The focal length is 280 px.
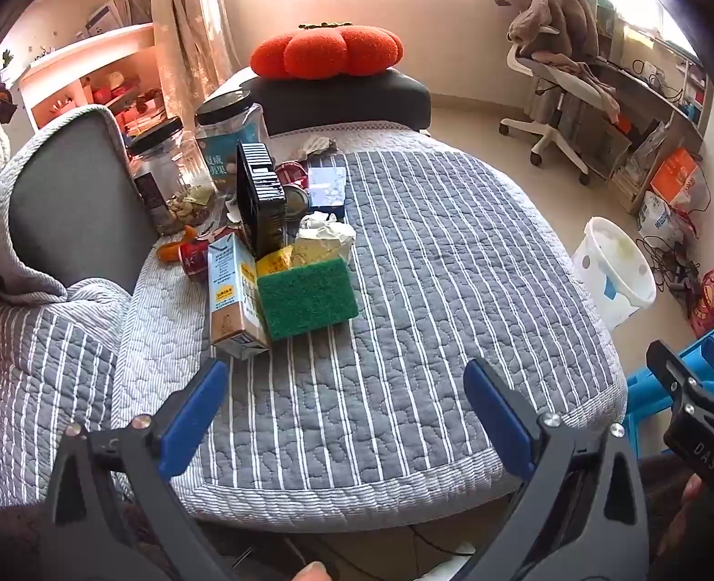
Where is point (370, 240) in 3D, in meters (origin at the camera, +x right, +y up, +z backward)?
(0.018, 0.065, -0.359)

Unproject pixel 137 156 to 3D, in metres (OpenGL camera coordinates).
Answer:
(-0.299, 0.182, -0.263)

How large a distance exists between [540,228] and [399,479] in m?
0.41

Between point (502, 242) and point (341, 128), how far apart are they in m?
0.41

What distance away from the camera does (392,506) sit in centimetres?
19.0

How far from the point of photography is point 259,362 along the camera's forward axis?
262 millimetres

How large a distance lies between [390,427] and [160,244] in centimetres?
40.1

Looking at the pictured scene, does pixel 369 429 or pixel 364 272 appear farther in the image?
pixel 364 272

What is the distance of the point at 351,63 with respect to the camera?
42.9cm

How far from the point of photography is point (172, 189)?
32.2 centimetres

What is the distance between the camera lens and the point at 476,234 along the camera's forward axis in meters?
0.36

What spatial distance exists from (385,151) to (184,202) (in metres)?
0.36

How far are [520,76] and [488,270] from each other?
6.082 ft

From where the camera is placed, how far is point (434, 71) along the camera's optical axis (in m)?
1.25

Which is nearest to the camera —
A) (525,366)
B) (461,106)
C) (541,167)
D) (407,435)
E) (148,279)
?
(407,435)

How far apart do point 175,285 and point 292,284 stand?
0.19 metres

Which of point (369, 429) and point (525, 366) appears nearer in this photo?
point (369, 429)

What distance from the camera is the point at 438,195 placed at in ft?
1.36

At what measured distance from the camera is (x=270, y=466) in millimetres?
203

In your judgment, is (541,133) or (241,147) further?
(541,133)

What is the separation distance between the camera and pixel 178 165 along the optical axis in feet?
1.00

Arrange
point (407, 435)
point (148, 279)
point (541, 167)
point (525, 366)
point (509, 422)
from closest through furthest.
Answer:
point (509, 422) < point (407, 435) < point (525, 366) < point (148, 279) < point (541, 167)

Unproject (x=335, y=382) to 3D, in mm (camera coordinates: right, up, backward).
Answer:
(-19, -85, -252)
